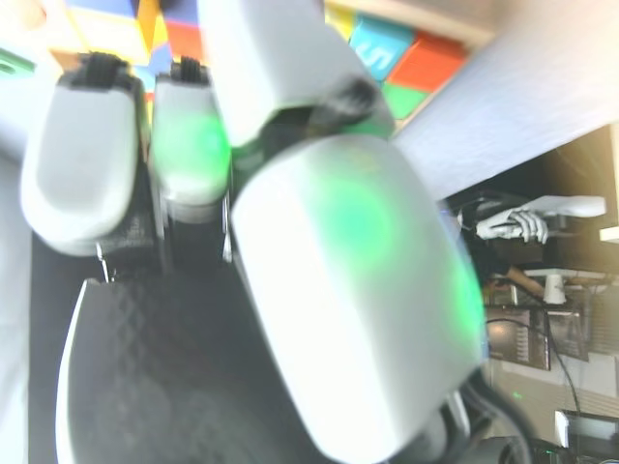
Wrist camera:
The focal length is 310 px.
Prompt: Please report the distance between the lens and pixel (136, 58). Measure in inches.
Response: 6.7 inches

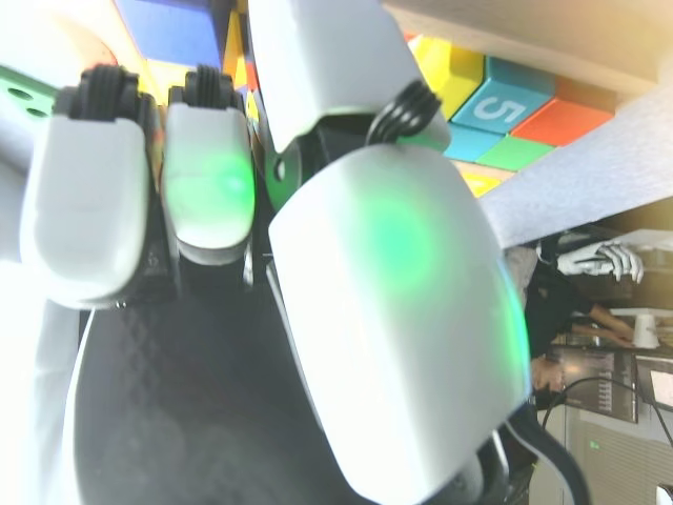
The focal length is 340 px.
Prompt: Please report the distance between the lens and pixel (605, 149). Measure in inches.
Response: 9.2 inches

